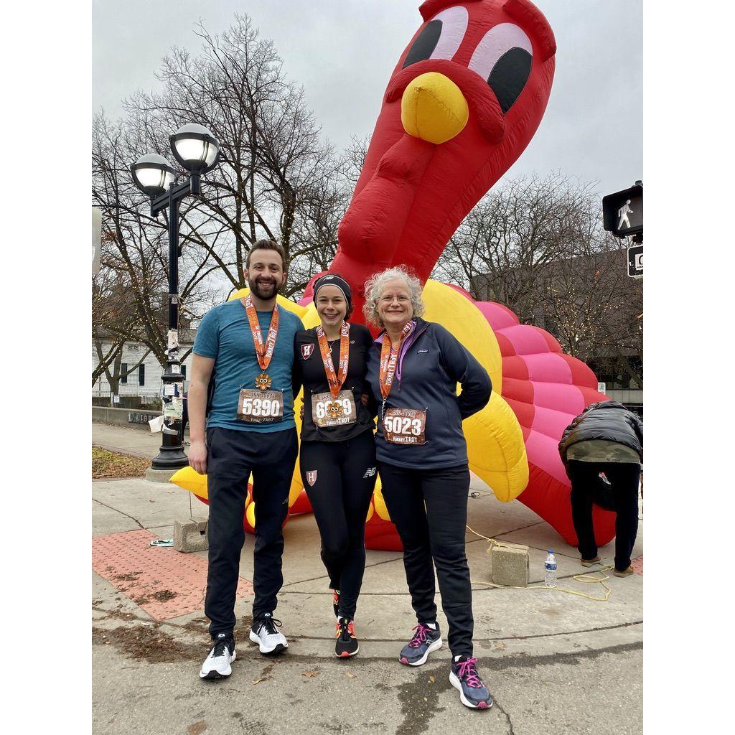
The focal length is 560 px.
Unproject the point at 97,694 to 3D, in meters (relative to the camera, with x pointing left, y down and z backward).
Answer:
(1.25, 1.51, -2.59)

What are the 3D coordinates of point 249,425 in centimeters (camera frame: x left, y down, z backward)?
(60, 29, -287)

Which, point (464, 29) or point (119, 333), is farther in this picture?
point (119, 333)

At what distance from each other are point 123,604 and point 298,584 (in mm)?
1162

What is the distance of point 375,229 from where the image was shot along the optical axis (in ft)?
13.5

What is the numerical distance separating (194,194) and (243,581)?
249 inches

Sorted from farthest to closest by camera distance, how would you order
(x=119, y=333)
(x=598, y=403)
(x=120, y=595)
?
(x=119, y=333) > (x=598, y=403) > (x=120, y=595)

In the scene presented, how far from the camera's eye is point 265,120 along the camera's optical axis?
15.7m

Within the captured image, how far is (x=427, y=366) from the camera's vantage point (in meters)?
2.80

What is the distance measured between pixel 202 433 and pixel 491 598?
232 cm

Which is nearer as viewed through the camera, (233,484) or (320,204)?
(233,484)

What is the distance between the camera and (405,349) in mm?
2877

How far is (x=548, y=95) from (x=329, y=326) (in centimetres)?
338

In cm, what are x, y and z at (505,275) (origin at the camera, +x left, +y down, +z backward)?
(-513, -340, -2088)

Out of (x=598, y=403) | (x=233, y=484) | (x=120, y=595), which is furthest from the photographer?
(x=598, y=403)

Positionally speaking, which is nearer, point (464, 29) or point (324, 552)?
point (324, 552)

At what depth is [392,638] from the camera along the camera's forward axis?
318 cm

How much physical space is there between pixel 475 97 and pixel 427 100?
1.76 feet

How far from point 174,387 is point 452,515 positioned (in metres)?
7.57

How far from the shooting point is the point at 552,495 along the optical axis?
4.86 meters

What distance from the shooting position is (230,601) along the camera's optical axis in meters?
2.86

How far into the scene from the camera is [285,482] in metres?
3.02

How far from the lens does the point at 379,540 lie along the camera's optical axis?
15.4 ft
